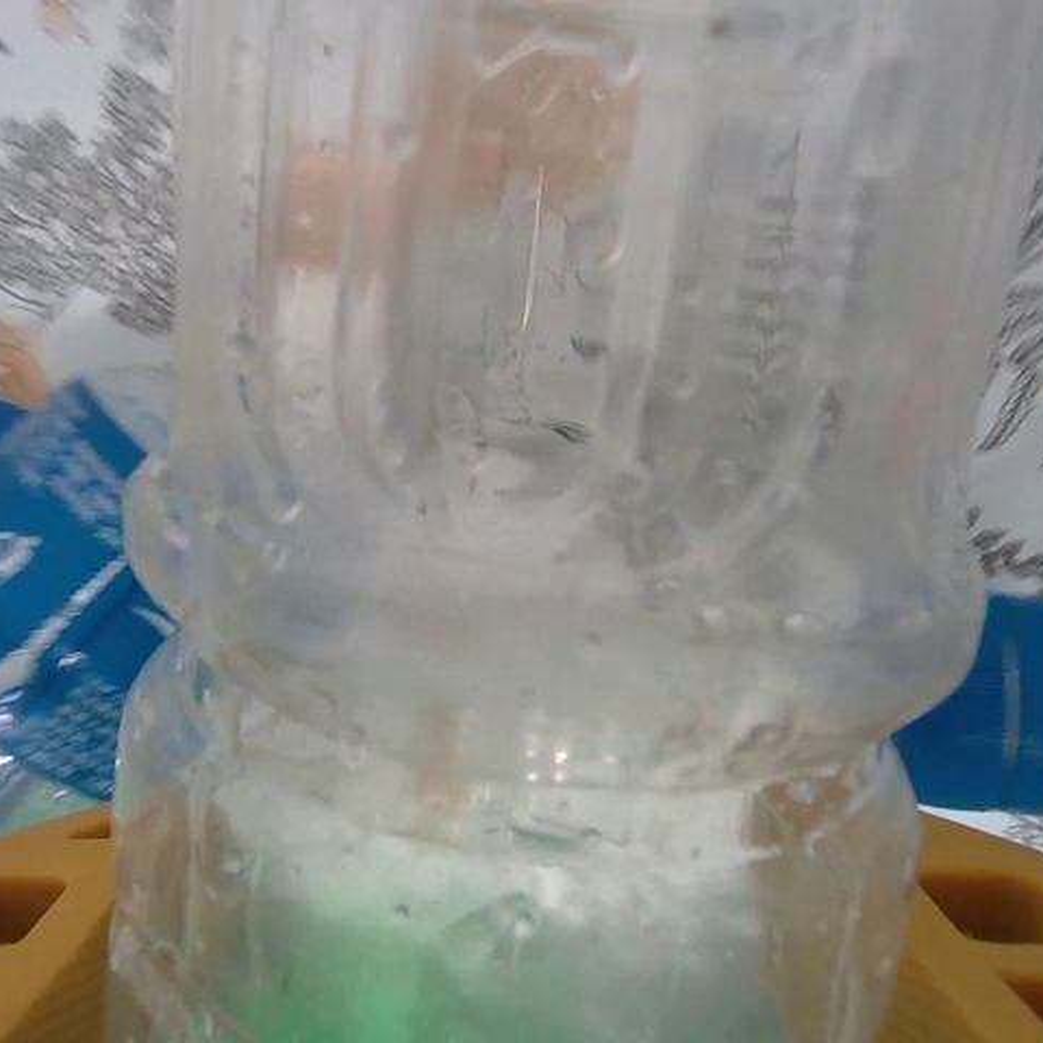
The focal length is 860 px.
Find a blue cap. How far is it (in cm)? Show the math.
Position in the image: (998, 748)
Edge pixels: (986, 809), (998, 596)
Span in the image = sqrt((998 - 986)^2 + (809 - 596)^2) = 213 px
True span: about 2.8 cm
Distance = focal length * true span / span in the image = 860 * 2.8 / 213 = 11.3 cm
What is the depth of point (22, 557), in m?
0.121
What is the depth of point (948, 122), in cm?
13.6
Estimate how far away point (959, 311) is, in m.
0.139
